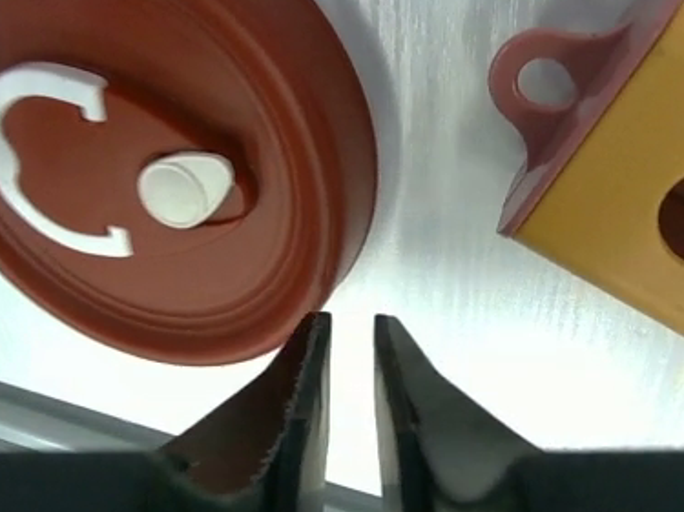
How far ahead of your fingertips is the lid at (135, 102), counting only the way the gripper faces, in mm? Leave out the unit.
35
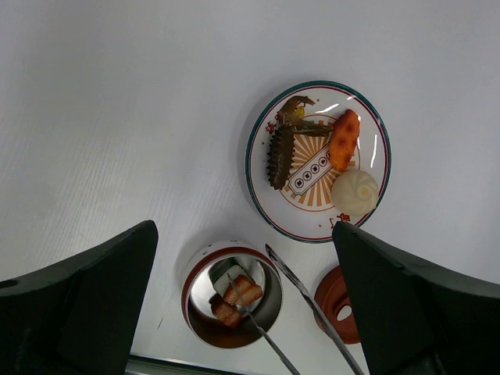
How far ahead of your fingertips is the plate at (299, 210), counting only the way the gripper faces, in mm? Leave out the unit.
153
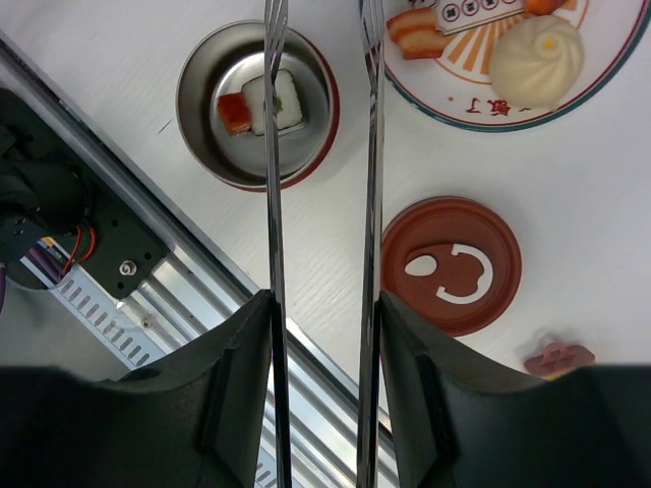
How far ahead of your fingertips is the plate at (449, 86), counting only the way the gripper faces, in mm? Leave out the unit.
203
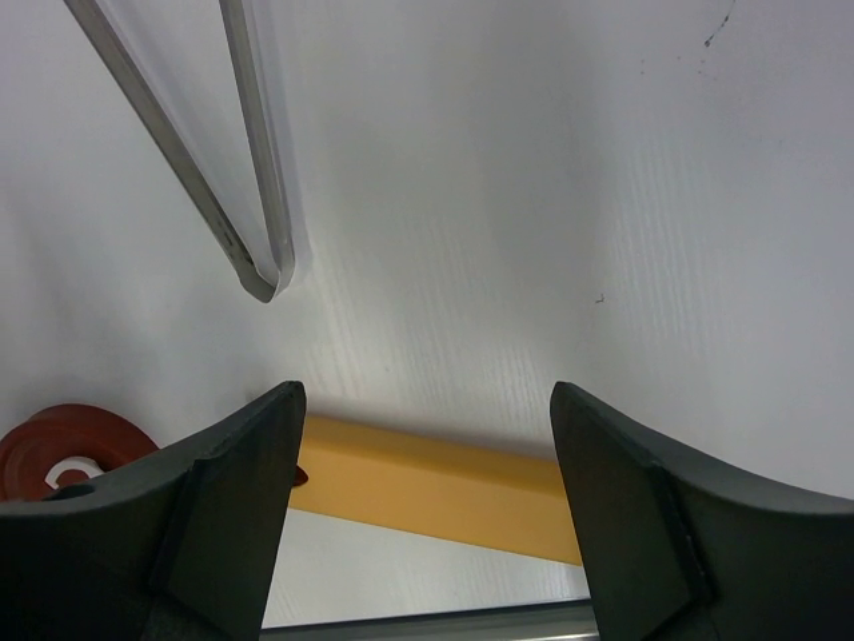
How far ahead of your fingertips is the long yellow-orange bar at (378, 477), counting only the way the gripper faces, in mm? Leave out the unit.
37
